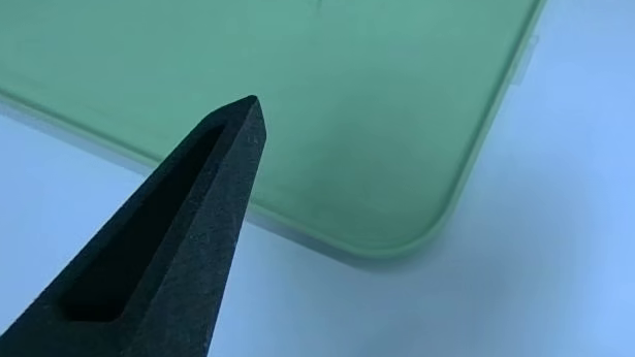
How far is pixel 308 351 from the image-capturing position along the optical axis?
0.288m

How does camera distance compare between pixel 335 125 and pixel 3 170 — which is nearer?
pixel 335 125

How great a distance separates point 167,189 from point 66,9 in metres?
0.303

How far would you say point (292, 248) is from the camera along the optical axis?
1.001 feet

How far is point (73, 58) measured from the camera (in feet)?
1.178

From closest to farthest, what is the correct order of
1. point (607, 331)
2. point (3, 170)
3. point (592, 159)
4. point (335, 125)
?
point (607, 331)
point (592, 159)
point (335, 125)
point (3, 170)

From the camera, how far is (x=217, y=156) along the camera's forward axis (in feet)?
0.351

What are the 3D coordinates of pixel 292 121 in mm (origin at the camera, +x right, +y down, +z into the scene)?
(-10, -27, 325)

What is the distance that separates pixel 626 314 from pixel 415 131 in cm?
12.5

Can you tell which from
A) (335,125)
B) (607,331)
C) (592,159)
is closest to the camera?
(607,331)

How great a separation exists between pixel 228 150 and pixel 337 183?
204 millimetres

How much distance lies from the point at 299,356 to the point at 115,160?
0.420 feet

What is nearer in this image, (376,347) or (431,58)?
(376,347)

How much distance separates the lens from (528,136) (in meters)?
0.303

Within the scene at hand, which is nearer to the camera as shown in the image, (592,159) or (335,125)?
(592,159)

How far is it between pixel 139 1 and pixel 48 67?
54 mm

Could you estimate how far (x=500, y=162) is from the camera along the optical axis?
0.989 ft

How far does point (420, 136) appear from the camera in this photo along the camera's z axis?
311mm

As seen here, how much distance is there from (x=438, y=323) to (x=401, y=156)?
3.07 inches

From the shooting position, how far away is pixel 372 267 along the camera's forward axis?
0.296 meters

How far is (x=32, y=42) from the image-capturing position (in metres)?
0.367

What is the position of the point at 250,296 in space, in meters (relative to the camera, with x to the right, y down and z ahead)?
(-0.027, 0.050, 0.301)

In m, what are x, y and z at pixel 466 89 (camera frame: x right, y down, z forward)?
(0.072, -0.043, 0.316)
